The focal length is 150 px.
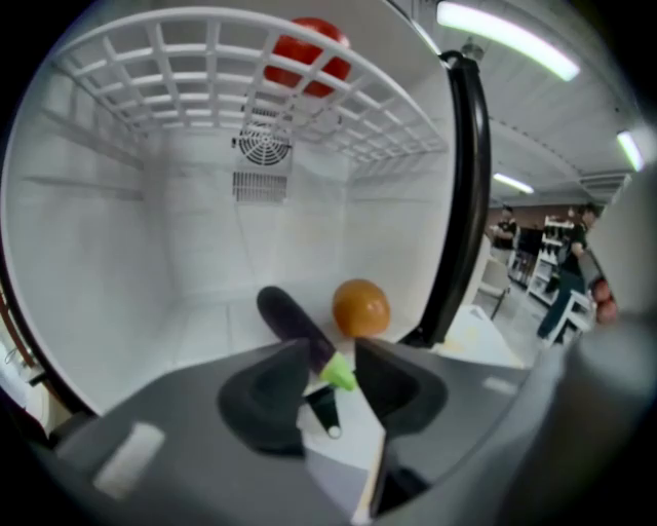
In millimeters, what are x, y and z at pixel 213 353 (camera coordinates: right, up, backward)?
(-123, -95, -125)

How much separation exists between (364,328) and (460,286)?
0.493 ft

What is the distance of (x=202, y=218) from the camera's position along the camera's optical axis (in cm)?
18.7

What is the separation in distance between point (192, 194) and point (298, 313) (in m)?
0.23

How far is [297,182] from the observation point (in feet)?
0.82

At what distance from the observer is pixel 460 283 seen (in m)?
0.17

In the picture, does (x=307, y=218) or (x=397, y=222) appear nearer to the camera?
(x=397, y=222)

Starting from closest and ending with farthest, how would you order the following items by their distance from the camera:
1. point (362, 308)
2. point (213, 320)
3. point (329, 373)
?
point (329, 373) → point (362, 308) → point (213, 320)

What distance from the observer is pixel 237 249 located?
230 millimetres

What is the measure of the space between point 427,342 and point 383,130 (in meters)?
0.30

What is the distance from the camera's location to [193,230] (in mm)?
184

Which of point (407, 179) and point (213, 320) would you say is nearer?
point (213, 320)

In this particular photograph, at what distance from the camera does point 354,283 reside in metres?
0.18

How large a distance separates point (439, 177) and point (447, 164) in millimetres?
19

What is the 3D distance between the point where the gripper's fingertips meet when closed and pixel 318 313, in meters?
0.10

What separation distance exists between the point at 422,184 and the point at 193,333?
352 millimetres

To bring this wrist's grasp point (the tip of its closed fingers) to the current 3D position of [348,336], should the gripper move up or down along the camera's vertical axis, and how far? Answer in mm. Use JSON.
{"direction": "down", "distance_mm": 27}

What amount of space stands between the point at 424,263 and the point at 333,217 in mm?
194

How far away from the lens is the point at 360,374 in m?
0.09

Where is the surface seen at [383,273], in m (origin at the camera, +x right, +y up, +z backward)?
(0.090, -0.018, -0.255)

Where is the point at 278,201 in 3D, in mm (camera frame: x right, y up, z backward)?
(-88, 104, -246)

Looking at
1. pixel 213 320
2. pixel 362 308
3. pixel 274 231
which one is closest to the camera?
pixel 362 308

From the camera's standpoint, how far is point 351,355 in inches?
5.77

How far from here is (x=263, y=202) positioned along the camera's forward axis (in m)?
0.23

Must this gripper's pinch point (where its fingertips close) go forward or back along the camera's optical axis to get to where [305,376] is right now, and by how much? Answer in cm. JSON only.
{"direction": "back", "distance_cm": 2.4}

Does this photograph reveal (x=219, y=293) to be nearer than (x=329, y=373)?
No

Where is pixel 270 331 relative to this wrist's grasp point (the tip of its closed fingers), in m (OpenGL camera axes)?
(-0.080, -0.029, -0.060)
